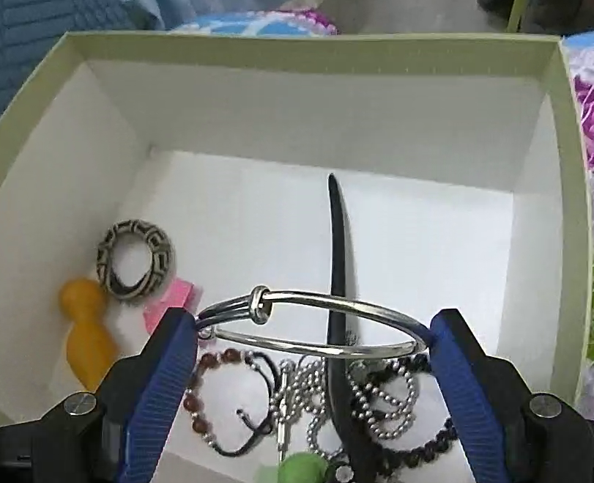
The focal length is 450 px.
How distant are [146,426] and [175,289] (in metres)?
0.164

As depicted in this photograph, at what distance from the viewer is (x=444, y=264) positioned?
0.216 m

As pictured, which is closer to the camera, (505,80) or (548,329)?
(548,329)

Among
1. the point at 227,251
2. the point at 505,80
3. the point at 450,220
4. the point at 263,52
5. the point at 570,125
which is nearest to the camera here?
the point at 570,125

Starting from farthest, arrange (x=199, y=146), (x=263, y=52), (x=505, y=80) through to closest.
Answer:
1. (x=199, y=146)
2. (x=263, y=52)
3. (x=505, y=80)

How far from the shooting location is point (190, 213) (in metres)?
0.265

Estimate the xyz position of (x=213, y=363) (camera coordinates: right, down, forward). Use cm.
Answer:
(-4.2, 6.3, 22.1)

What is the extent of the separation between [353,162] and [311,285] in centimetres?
6.9

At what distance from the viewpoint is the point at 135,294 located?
240mm

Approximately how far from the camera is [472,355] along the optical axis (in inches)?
3.62

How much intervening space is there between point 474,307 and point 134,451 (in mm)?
174

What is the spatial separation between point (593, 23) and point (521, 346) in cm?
95.8

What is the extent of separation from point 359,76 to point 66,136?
0.163 meters

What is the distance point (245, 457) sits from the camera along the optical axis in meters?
0.197

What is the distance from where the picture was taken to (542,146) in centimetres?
15.4

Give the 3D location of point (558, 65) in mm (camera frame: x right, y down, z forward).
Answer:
(89, -58, 126)

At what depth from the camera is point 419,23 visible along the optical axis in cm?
89.4

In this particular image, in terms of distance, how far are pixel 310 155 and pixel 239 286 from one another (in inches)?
3.19

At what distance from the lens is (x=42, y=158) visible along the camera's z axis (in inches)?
8.33

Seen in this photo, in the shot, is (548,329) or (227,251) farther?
(227,251)

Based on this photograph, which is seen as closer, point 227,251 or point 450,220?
point 450,220

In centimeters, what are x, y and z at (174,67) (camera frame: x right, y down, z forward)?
(-5.9, -8.1, 19.7)

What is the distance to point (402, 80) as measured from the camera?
0.531ft
